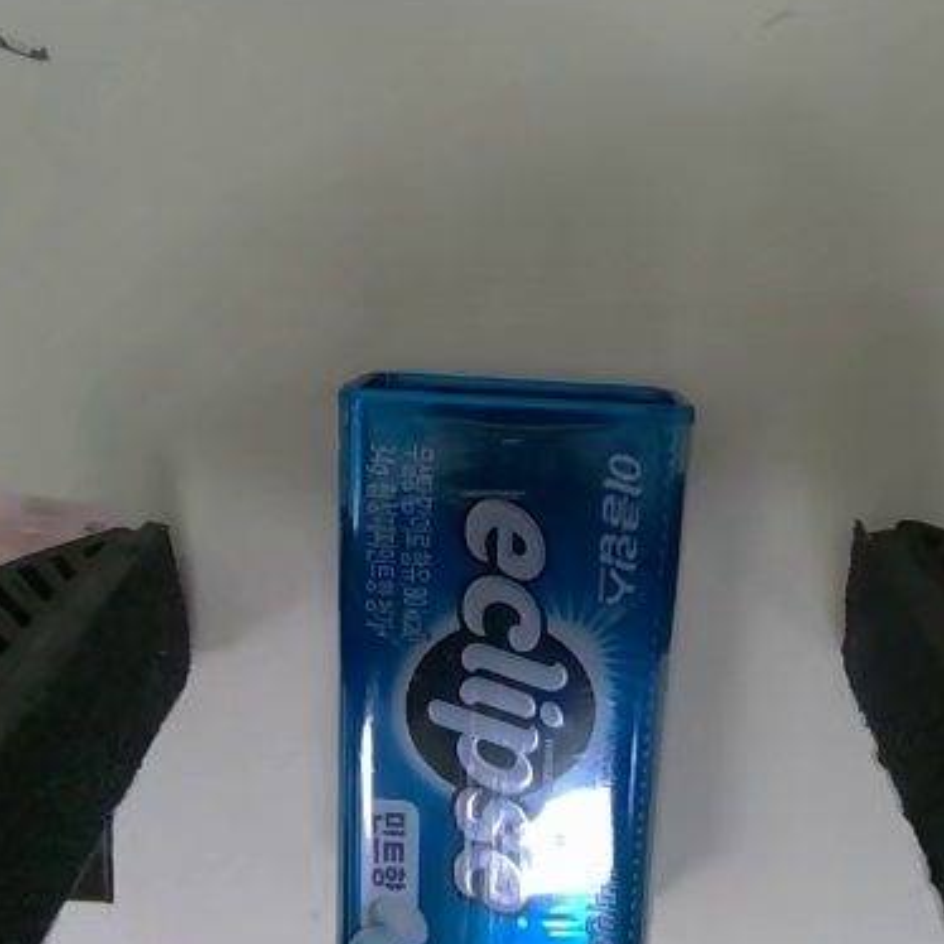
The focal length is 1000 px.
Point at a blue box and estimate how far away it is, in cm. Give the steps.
Position in the image: (511, 508)
Edges: (342, 693), (657, 710)
Apparent span = sqrt((657 - 342)^2 + (710 - 693)^2) = 315 px
Actual span ≈ 3.6 cm
Distance from the camera = focal length * actual span / apparent span = 1000 * 3.6 / 315 = 11.4 cm
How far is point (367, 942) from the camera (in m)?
0.119
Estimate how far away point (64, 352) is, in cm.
12.5
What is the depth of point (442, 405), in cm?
10.8
